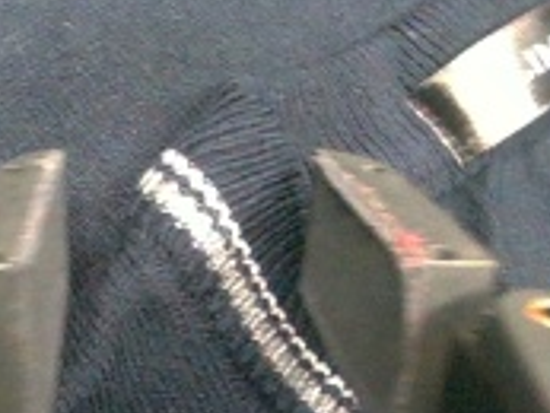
Q1. From the viewpoint of this shot, is the striped collar rib seen at (243,290) under 50 mm away? Return a boolean.
A1. false

Q2. distance from the black neck label seen at (542,52) to the striped collar rib seen at (243,290) in mm? Use a full sentence.
A2. In the real scene, the black neck label seen at (542,52) and the striped collar rib seen at (243,290) are separated by 79 mm, point to point.

Q3. depth check: the point at (392,354) vs the black neck label seen at (542,52), which is farther
Use a full sentence.
A3. Of the point at (392,354) and the black neck label seen at (542,52), the one with the larger depth is the black neck label seen at (542,52).

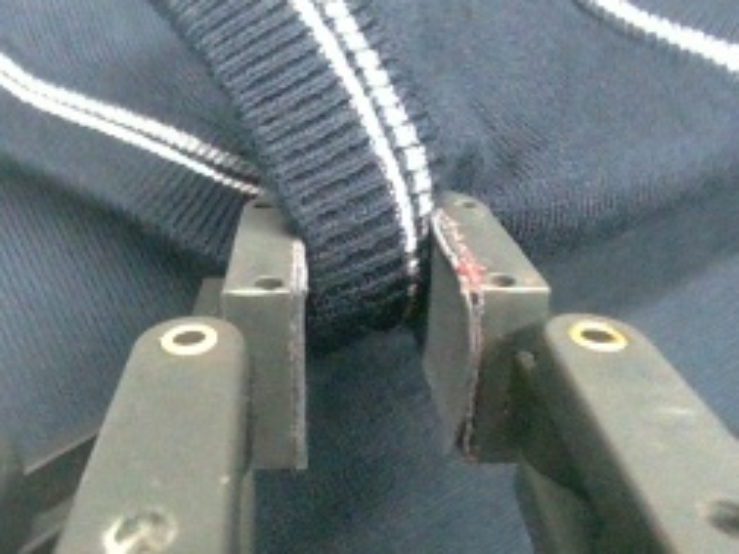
Q4. From the viewpoint of this shot, is the ribbed cuff seen at (326,153) under 40 mm away? Return a boolean.
A4. false

Q5. distance from the ribbed cuff seen at (326,153) to the point at (655,271) in mm? Use a full sentence.
A5. In the real scene, the ribbed cuff seen at (326,153) and the point at (655,271) are separated by 115 mm, point to point.

Q6. depth check: the point at (567,86) vs the point at (285,320), which is farther
Use a full sentence.
A6. Of the point at (567,86) and the point at (285,320), the one with the larger depth is the point at (567,86).

